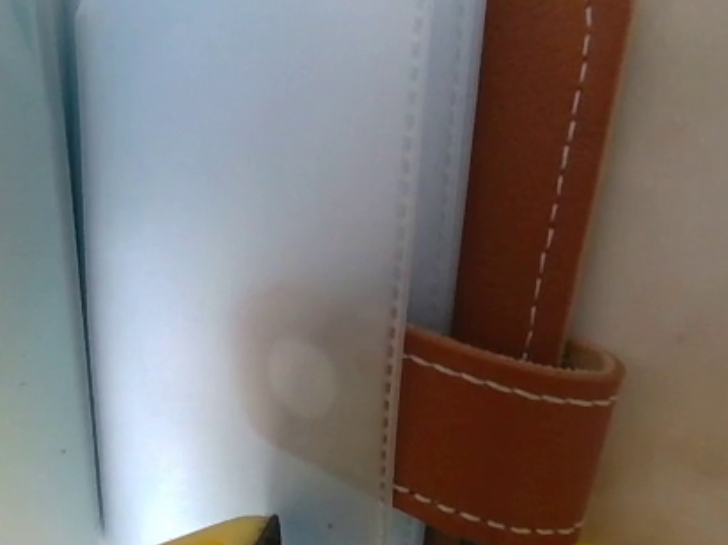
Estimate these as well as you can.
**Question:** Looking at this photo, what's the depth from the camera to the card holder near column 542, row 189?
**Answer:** Looks like 2.9in.

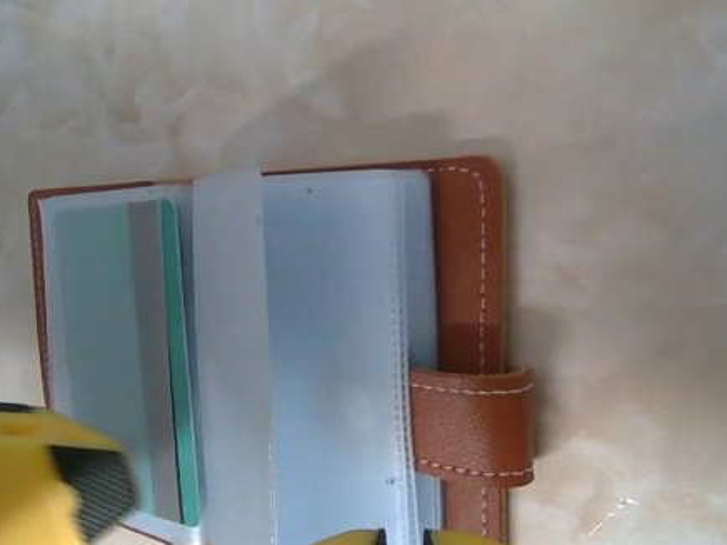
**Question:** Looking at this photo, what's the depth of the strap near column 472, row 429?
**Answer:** Looks like 4.6in.

